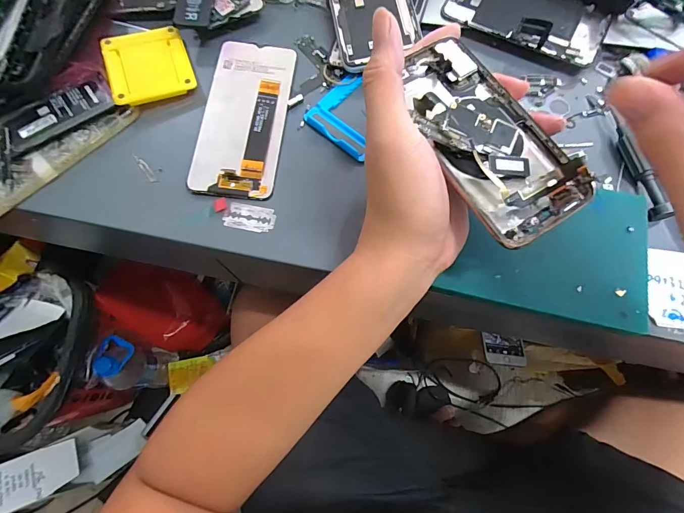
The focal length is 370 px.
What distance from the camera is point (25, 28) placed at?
12.12 inches

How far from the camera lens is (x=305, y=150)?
320 mm

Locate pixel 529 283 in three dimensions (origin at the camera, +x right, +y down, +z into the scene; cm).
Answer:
(13.4, 1.9, 26.1)

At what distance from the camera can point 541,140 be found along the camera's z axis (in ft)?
0.742

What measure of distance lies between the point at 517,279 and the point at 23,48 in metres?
0.435

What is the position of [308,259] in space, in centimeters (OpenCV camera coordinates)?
(-2.6, 0.3, 28.9)

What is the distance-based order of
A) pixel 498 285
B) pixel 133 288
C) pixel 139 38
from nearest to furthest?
pixel 498 285 < pixel 139 38 < pixel 133 288

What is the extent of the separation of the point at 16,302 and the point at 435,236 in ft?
2.542

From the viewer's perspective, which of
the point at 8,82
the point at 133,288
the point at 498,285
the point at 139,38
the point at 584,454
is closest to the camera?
the point at 498,285

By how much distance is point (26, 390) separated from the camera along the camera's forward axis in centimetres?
64.0

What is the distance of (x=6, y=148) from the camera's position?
0.987ft

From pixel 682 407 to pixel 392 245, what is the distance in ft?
1.824

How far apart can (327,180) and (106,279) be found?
2.102ft

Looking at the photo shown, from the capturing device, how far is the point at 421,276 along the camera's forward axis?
0.740 ft

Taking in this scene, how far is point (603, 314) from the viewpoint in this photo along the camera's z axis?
0.252 metres

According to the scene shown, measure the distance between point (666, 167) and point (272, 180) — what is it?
0.249 meters

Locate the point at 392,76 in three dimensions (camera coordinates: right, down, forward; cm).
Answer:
(2.6, -9.4, 19.0)

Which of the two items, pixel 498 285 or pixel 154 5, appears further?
pixel 154 5

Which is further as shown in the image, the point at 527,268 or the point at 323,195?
the point at 323,195

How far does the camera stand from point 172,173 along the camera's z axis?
312 mm

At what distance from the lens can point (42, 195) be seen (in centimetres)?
29.8

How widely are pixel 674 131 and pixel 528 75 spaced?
0.227 metres

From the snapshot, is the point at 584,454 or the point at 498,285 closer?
the point at 498,285
